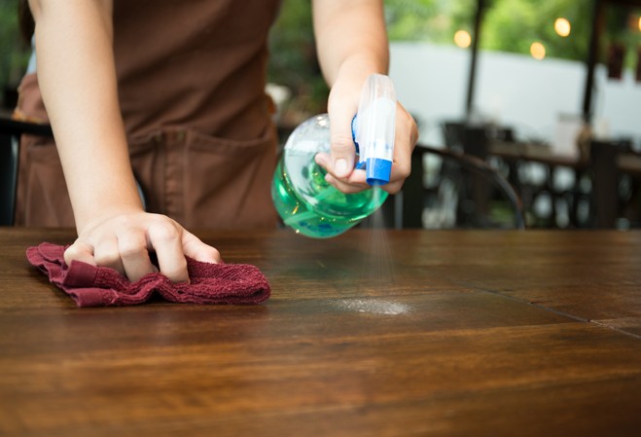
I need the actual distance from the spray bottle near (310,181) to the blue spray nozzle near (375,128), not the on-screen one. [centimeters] 19.3 cm
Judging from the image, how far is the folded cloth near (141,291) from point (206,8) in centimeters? 54.9 cm
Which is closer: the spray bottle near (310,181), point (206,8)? the spray bottle near (310,181)
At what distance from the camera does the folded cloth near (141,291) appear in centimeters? 86.8 cm
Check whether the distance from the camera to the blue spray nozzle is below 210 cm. yes
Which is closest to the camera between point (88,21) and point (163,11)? point (88,21)
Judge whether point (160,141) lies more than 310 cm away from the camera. no
